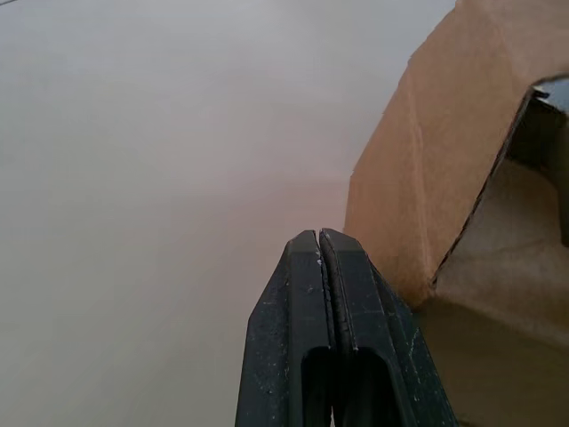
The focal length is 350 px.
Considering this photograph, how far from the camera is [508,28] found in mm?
71

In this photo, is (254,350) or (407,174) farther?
(407,174)

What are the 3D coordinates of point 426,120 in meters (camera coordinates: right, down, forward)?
(0.035, -0.023, 0.087)

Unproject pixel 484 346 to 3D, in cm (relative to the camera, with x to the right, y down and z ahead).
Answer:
(4.1, 2.8, 7.2)

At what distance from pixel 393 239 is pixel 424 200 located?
13 millimetres

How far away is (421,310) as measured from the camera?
7.0 centimetres

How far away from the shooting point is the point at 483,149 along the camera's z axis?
6.3 cm

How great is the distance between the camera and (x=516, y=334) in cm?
6.9

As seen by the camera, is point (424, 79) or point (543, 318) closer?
point (543, 318)

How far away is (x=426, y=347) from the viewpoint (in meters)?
0.061

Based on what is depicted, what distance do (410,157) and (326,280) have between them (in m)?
0.040

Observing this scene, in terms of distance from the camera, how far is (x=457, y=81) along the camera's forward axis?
0.261 ft

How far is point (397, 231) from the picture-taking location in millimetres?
82

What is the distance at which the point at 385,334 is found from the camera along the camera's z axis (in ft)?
0.193

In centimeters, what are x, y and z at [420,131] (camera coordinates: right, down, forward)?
(3.4, -2.0, 8.7)

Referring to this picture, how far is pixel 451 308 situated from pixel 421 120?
0.047m

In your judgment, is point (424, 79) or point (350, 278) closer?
point (350, 278)

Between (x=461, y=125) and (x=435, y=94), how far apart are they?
2.1cm

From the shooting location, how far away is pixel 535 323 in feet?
0.226
